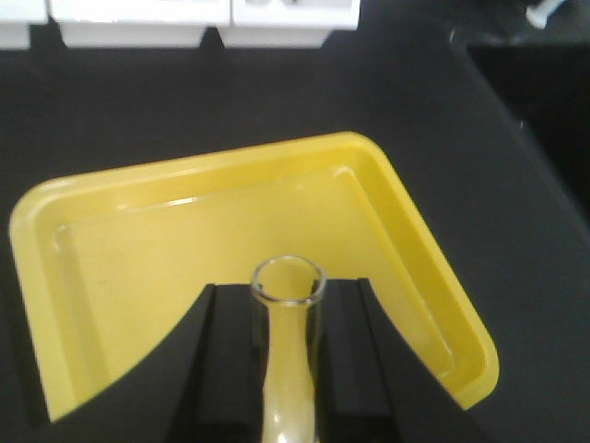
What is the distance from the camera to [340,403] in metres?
0.073

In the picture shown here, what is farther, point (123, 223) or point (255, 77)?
point (255, 77)

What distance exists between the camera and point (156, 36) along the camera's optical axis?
44.7 cm

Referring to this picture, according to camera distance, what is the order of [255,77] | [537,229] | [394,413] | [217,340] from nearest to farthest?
1. [394,413]
2. [217,340]
3. [255,77]
4. [537,229]

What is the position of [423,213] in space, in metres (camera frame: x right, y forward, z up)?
(0.149, 0.485, -0.010)

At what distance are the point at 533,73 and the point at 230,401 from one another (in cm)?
81.3

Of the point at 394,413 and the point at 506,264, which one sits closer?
the point at 394,413

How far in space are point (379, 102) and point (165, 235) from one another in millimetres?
313

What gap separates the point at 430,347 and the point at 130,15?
388mm

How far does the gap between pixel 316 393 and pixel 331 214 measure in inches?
13.75

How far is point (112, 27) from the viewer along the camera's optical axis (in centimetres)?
41.4

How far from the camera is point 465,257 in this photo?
18.75 inches

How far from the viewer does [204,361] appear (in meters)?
0.085

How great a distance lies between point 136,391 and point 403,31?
0.659 meters

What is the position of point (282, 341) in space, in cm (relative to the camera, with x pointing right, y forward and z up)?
(0.0, 10.4, -3.1)

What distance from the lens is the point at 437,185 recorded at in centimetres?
51.4

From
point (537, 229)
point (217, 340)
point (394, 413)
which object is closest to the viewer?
point (394, 413)

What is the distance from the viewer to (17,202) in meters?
0.337

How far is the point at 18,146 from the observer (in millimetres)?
356

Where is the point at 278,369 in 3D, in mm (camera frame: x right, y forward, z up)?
(-1, 106, -38)

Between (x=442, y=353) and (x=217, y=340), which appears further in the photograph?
(x=442, y=353)

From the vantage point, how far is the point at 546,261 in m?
0.520

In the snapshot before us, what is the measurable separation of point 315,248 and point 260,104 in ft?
0.540
